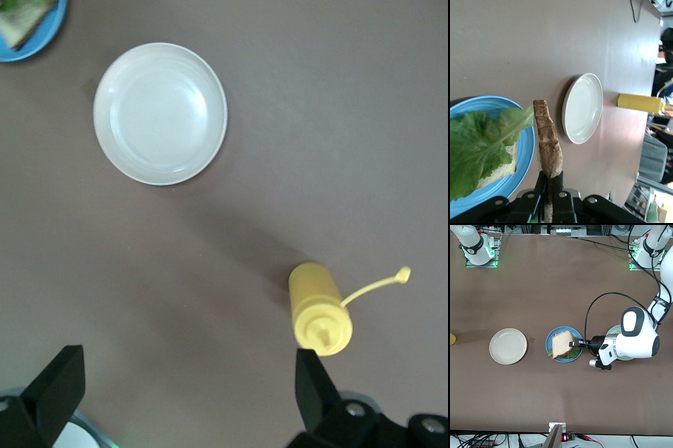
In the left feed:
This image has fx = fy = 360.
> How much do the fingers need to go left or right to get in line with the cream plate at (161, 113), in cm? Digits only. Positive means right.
-6.9
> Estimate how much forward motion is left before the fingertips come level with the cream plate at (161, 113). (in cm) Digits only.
39.9
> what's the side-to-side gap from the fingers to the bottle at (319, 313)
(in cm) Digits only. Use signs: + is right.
12.4
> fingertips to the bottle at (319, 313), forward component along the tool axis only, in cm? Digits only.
21.9
